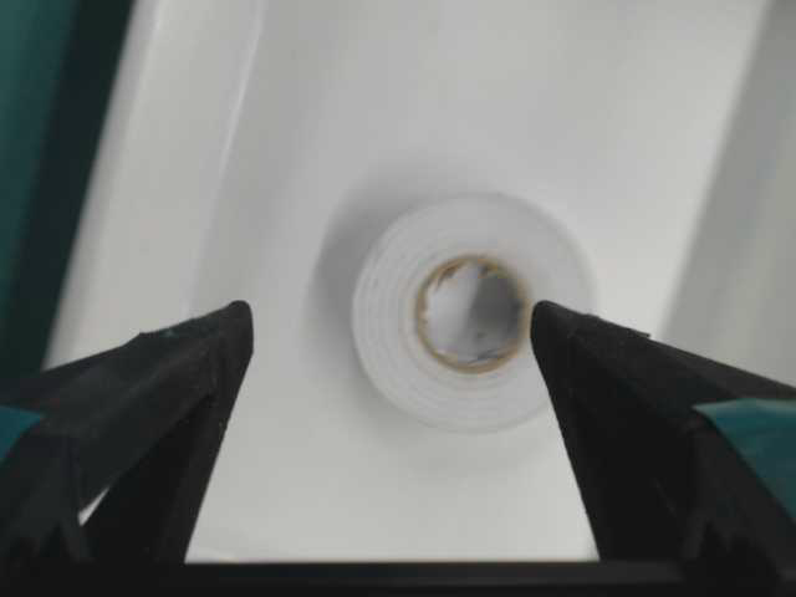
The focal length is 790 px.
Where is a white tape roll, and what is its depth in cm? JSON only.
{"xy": [454, 276], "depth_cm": 24.9}
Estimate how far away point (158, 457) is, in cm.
13.3
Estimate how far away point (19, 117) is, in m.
0.266
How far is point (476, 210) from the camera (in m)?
0.244
